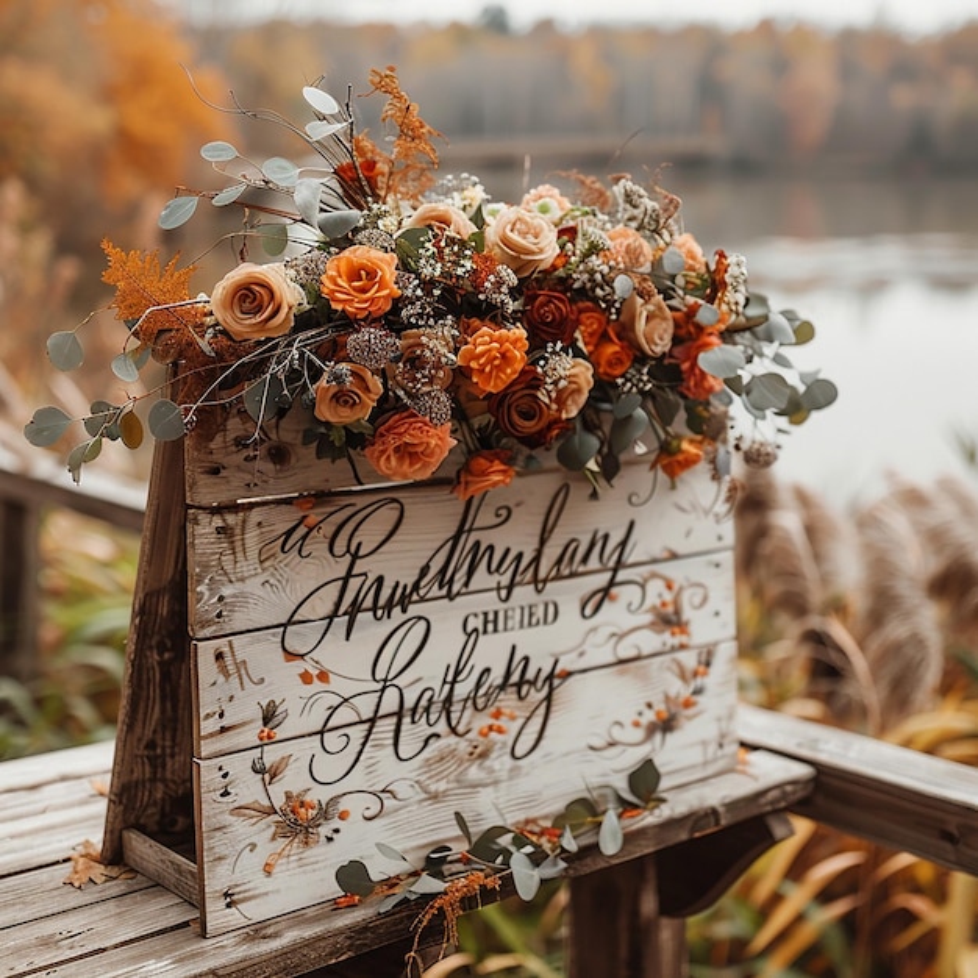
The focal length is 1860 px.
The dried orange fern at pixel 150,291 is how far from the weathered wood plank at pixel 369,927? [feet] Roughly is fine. 2 feet
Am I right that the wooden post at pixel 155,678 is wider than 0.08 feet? yes
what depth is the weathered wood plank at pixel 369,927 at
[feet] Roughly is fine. 5 feet
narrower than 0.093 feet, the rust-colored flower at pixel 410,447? no
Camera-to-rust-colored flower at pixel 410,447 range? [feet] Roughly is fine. 5 feet
